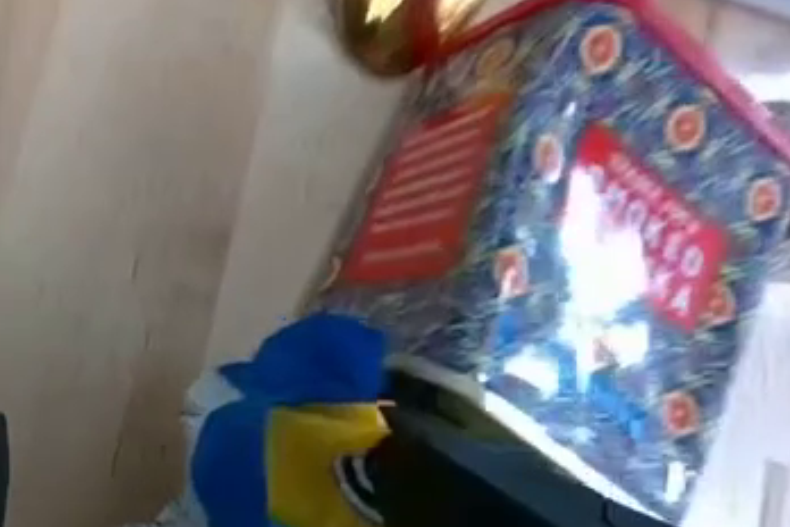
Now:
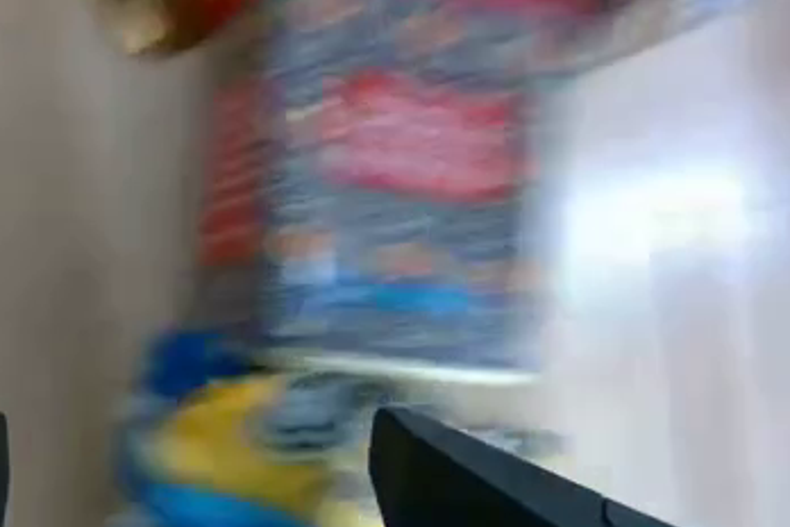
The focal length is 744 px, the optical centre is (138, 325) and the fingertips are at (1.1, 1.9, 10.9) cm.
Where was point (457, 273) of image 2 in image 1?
[642, 388]
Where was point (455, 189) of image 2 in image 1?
[663, 300]
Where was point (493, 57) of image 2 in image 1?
[731, 183]
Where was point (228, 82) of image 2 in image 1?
[436, 112]
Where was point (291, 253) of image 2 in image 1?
[501, 274]
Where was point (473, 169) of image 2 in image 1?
[683, 286]
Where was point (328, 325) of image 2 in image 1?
[506, 373]
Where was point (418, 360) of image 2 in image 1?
[583, 463]
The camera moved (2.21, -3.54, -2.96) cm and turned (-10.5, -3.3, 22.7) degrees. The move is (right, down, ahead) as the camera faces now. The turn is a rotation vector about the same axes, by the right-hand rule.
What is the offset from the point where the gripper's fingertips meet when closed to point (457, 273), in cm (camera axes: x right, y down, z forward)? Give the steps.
In image 1: (642, 388)
Lens distortion: small
Without the rotation = (642, 388) rotated by (10.5, 3.3, -22.7) degrees = (677, 32)
Shift in y = 32 - 273 = -241 px
Pixels from centre = 32 - 325 = -293 px
Depth = (focal length * move down - pixels from centre * move ahead) / shift = (744 * (-3.54) - (-293) * (-2.96)) / (-241) = (-2633.76 - 867.28) / (-241) = -3501.04 / (-241) = 14.5 cm
Right of the camera = (x - centre x) * depth / focal length = (457 - 138) * 14.5 / 744 = 6.2 cm
Down from the camera = (y - centre y) * depth / focal length = (273 - 325) * 14.5 / 744 = -1.0 cm
From the fingertips = (right, down, depth) - fingertips = (6.2, -1.0, 14.5) - (1.1, 1.9, 10.9) = (5.1, -2.9, 3.6) cm
Between the fingers? no
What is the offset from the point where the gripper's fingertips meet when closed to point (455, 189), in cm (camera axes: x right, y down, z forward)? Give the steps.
In image 1: (663, 300)
Lens distortion: small
Without the rotation = (663, 300) rotated by (10.5, 3.3, -22.7) degrees = (674, -72)
Shift in y = -72 - 189 = -261 px
Pixels from centre = -72 - 325 = -397 px
Depth = (focal length * move down - pixels from centre * move ahead) / shift = (744 * (-3.54) - (-397) * (-2.96)) / (-261) = (-2633.76 - 1175.12) / (-261) = -3808.88 / (-261) = 14.6 cm
Right of the camera = (x - centre x) * depth / focal length = (455 - 138) * 14.6 / 744 = 6.2 cm
Down from the camera = (y - centre y) * depth / focal length = (189 - 325) * 14.6 / 744 = -2.7 cm
From the fingertips = (right, down, depth) - fingertips = (6.2, -2.7, 14.6) - (1.1, 1.9, 10.9) = (5.1, -4.6, 3.7) cm
Between the fingers? no
